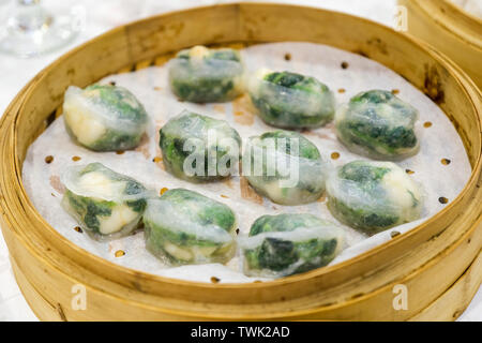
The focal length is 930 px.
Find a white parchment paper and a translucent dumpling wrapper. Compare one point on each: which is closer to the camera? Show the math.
White parchment paper: pixel (247, 125), depth ≈ 53.3 cm
Translucent dumpling wrapper: pixel (289, 244), depth ≈ 42.2 cm
Comparison: 42.2 < 53.3
Answer: translucent dumpling wrapper
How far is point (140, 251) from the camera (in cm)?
45.3
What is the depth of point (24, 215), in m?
0.431
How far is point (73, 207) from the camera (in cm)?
45.5
